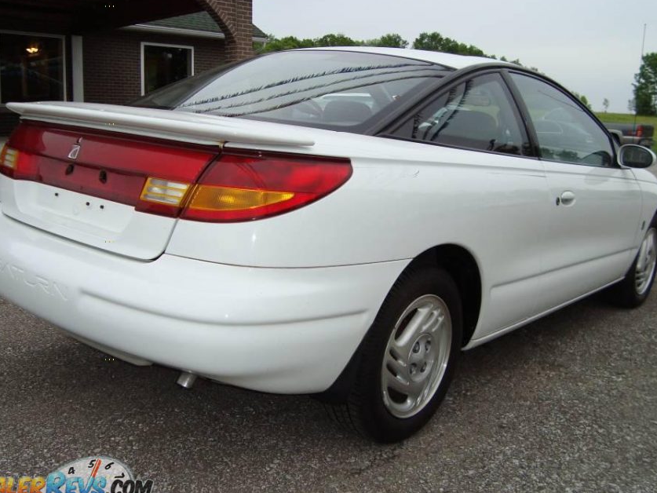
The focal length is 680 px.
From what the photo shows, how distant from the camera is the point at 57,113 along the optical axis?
97.0 inches

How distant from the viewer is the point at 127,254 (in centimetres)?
215

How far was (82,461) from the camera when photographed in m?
2.38

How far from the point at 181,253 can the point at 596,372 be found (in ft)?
7.90

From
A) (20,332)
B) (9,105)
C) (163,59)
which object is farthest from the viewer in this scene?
(163,59)

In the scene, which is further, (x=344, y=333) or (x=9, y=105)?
(x=9, y=105)

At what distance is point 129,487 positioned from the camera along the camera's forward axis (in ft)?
7.38

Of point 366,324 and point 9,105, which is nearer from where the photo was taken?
point 366,324

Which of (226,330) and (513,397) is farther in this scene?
(513,397)

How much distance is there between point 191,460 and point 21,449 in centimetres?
61

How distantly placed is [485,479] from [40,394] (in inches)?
72.9

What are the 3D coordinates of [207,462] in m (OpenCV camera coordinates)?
(-0.43, 0.77, 2.42)

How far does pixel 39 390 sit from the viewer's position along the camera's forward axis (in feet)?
9.57

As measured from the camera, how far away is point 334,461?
248 centimetres

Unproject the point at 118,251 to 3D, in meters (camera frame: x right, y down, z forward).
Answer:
(-0.67, 0.02, 2.17)

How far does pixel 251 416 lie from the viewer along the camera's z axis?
2793 millimetres

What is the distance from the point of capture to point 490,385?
3.25m

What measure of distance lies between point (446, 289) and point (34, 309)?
1497 mm

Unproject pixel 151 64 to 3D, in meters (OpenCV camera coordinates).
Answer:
(-3.99, -4.09, 15.27)

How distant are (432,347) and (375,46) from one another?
5.35 feet

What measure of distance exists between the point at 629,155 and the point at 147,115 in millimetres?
3029

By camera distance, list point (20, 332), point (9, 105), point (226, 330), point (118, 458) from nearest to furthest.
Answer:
point (226, 330)
point (118, 458)
point (9, 105)
point (20, 332)

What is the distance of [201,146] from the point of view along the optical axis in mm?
2089
